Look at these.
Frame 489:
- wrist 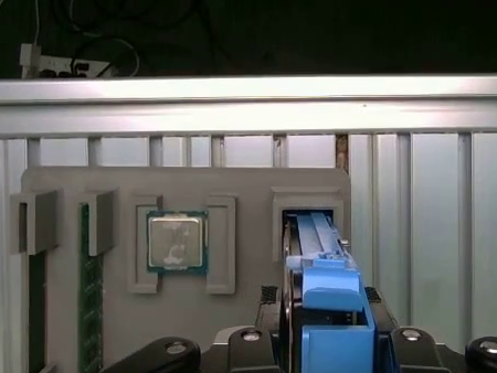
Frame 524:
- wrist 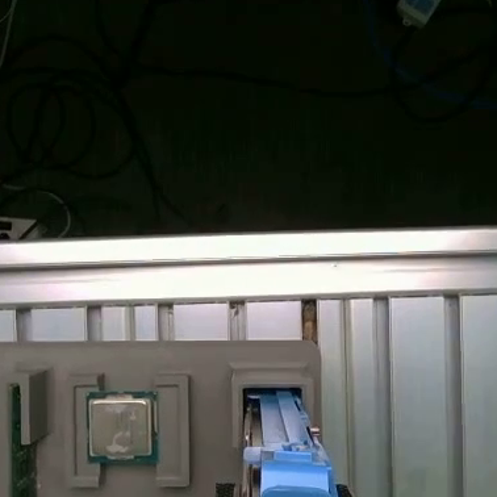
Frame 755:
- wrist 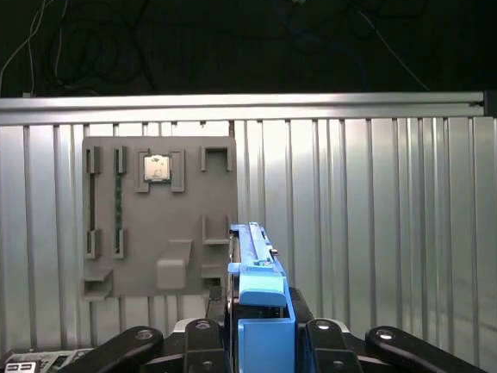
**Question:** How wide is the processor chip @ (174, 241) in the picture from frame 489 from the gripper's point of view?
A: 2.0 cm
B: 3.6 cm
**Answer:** B

